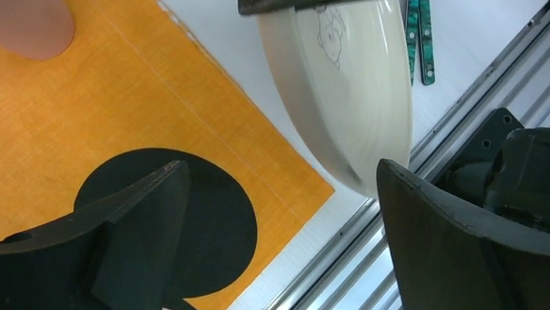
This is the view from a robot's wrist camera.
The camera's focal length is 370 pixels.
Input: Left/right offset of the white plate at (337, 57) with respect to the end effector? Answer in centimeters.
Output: Right 3.3 cm.
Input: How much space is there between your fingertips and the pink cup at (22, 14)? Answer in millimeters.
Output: About 228 mm.
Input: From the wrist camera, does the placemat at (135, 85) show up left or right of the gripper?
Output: Left.
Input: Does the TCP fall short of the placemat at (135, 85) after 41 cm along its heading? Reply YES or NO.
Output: NO.
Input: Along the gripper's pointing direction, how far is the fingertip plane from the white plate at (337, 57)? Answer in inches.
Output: About 3.5 in.
